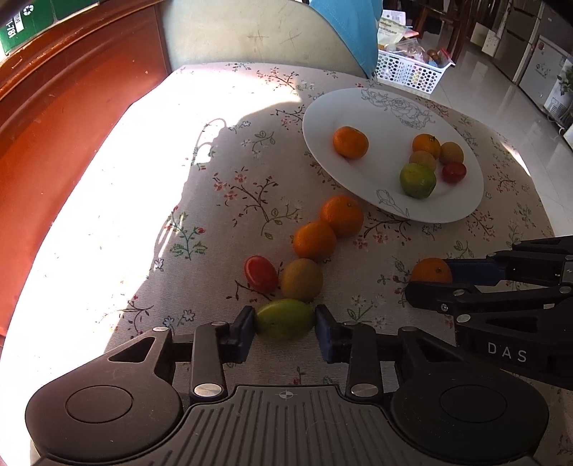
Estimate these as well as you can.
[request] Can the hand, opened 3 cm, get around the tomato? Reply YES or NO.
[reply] YES
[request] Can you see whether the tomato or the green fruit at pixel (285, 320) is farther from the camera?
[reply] The tomato is the more distant one.
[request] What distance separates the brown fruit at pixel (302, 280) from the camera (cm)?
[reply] Roughly 16.2 cm.
